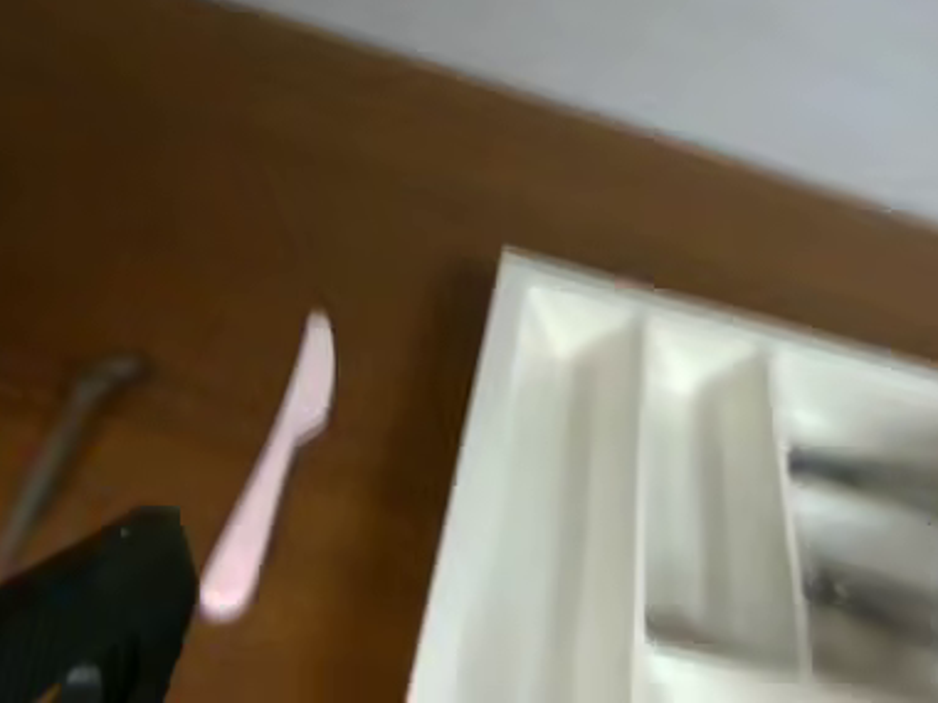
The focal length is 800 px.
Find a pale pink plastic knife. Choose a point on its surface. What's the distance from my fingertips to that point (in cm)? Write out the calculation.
Where the fingertips would meet: at (570, 544), depth ≈ 9.5 cm
Pale pink plastic knife: at (233, 571), depth ≈ 36.2 cm
Forward = object depth − fingertip depth = 36.2 − 9.5 = 26.7 cm
Right of the fingertips ≈ -15.6 cm
Down from the fingertips ≈ 10.7 cm
Straight-line distance = √(forward² + right² + down²) = √(26.7² + (-15.6)² + 10.7²) = 32.7 cm
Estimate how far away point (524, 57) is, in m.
0.695
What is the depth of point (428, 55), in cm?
70.0
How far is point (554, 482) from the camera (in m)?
0.445
